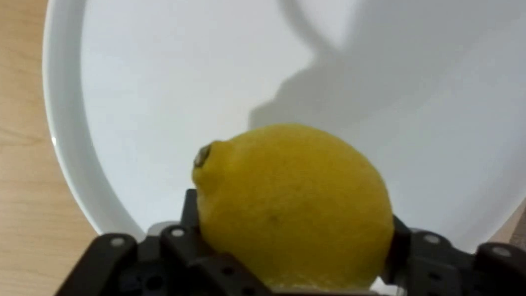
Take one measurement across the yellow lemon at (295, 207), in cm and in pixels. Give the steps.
Real size ≈ 6.6 cm
Opposite edges: (197, 207), (390, 207)
Size in the image = 390 - 197 = 193 px
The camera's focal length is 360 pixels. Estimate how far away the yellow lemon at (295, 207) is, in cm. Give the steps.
Distance = focal length * real size / size in the image = 360 * 6.6 / 193 = 12.3 cm
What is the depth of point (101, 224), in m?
0.181
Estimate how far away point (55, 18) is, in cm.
15.0
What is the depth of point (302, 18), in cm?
17.1
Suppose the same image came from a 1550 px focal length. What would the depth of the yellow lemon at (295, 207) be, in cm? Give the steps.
Distance = focal length * real size / size in the image = 1550 * 6.6 / 193 = 53.0 cm
